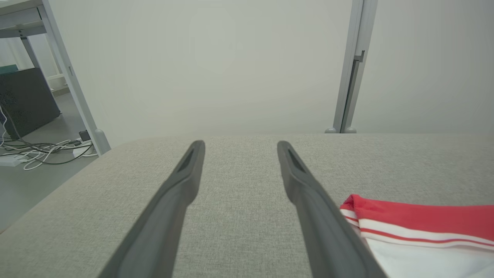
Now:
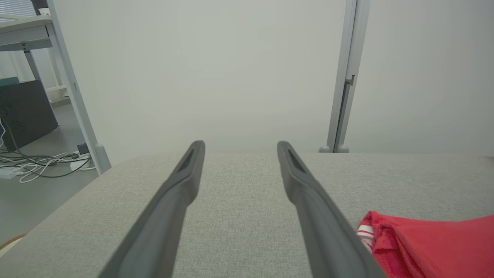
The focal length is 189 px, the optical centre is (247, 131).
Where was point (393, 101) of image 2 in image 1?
[405, 79]
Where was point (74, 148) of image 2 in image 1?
[76, 135]
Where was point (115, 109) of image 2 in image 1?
[112, 93]
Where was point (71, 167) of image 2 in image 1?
[74, 154]
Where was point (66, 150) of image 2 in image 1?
[69, 137]
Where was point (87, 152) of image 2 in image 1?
[89, 139]
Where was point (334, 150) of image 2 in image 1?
[341, 130]
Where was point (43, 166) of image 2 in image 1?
[46, 153]
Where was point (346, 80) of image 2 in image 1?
[355, 57]
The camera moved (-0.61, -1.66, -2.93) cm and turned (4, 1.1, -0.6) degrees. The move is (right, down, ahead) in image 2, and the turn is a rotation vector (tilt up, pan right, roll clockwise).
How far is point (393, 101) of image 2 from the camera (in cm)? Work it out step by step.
Same point in image 1: (405, 79)
Lens distortion: small
Without the rotation = (405, 79) rotated by (-4, -1.1, 0.6) degrees = (397, 95)
Parallax in y = 95 - 101 = -6 px, too small to triangulate
Estimated depth ≈ 66.2 cm
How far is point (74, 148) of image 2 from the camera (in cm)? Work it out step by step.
Same point in image 1: (76, 135)
Lens distortion: too large to triangulate
Estimated depth ≈ 131.9 cm
